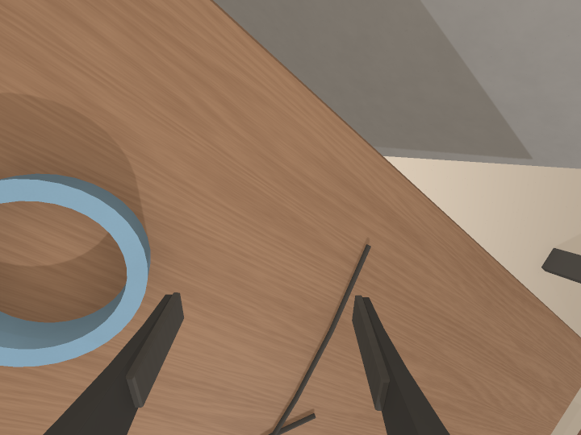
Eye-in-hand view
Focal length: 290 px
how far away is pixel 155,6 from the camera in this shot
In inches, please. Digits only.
6.0

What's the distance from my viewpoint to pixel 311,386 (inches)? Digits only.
10.0

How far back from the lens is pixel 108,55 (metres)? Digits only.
0.150

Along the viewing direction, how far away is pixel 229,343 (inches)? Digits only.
8.4

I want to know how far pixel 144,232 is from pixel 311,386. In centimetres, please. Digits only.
19.1

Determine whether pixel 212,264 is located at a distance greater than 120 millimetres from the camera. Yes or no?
yes

